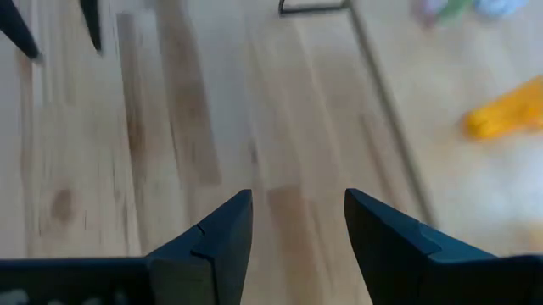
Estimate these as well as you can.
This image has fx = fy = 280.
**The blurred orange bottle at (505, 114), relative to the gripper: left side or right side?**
Hmm, right.

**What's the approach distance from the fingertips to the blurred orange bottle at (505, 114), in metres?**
Approximately 0.088 metres.

